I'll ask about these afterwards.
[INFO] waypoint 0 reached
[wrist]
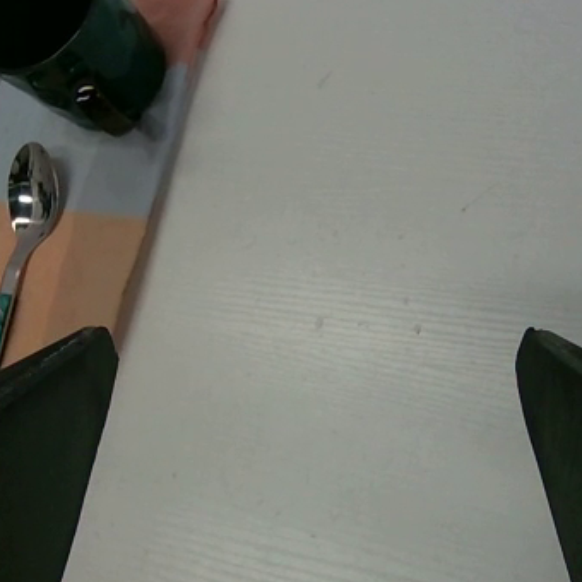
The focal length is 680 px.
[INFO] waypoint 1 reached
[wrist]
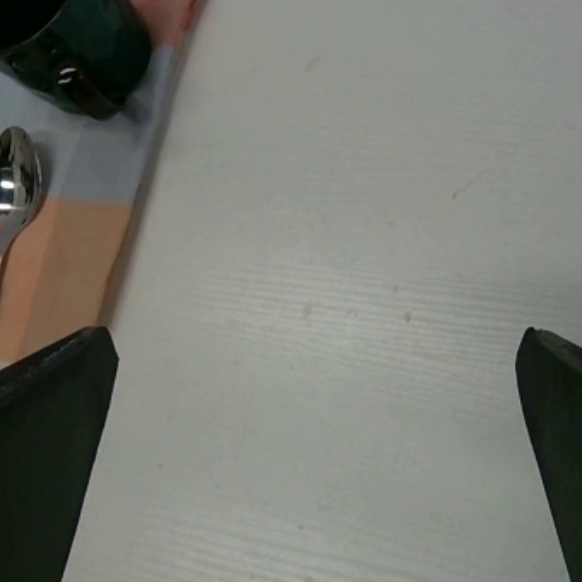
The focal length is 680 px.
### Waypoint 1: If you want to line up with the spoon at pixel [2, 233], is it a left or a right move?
Left, I think.

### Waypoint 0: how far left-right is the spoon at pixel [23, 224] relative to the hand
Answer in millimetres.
Roughly 184 millimetres left.

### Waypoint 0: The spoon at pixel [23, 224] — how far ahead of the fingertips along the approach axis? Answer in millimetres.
207 millimetres more.

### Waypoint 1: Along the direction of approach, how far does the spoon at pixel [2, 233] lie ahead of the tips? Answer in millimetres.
Close to 198 millimetres.

